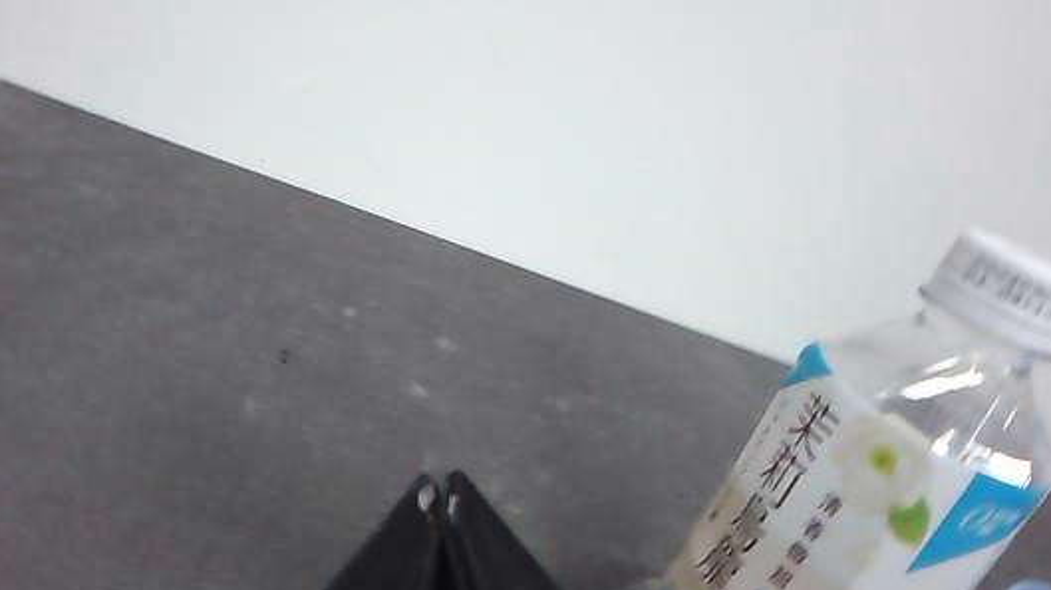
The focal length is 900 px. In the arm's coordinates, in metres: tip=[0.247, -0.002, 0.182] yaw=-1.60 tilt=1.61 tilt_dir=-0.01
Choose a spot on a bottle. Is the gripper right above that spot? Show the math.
Bottle: pixel (895, 463)
Going straight down, the gripper lands: below the image
Offset right in the image ≈ 0.107 m
Offset up in the image ≈ 0.074 m
Image right, in the arm's axes = (cos(yaw), sin(yaw)) = (cos(-1.60), sin(-1.60)) = (-0.029, -1.000)
Image up, in the arm's axes = (-sin(yaw), cos(yaw)) = (1.000, -0.029)
Move = offset right * image right + offset up * image up = 0.107 * (-0.029, -1.000) + 0.074 * (1.000, -0.029) = (0.071, -0.109) m
Goal = tip + move = (0.247, -0.002) + (0.071, -0.109) = (0.318, -0.111) m
Length of the move = sqrt(0.071^2 + (-0.109)^2) = 0.130 m
Lined up (within 0.02 m)? 0.130 >= 0.02, so no
